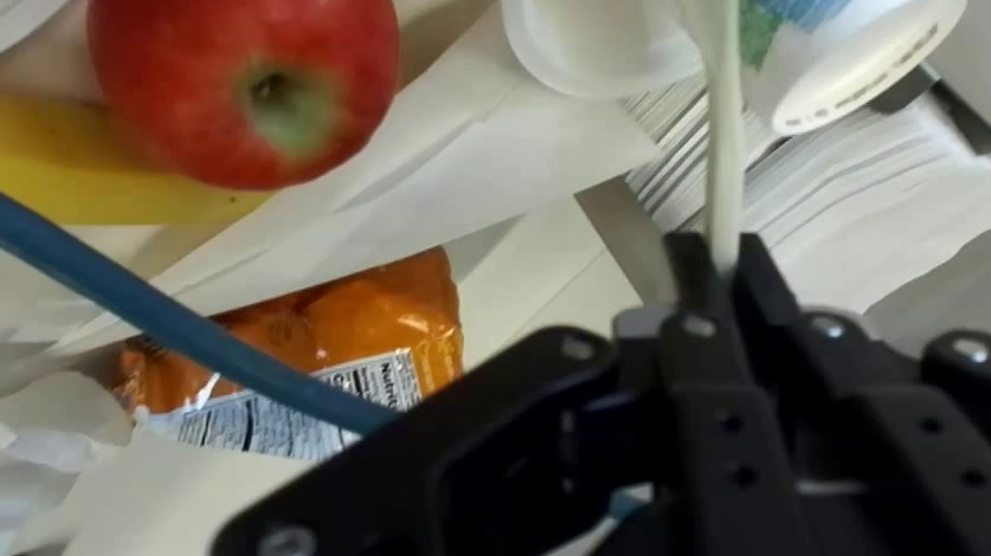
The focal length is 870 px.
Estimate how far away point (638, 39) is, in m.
0.306
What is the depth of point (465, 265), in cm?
47.0
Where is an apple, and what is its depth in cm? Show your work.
Position in the image: (242, 13)
Opposite edges: (88, 40), (398, 40)
Apparent span = 398 - 88 = 310 px
True span: about 7.1 cm
Distance = focal length * true span / apparent span = 870 * 7.1 / 310 = 19.9 cm
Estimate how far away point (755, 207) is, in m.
0.334
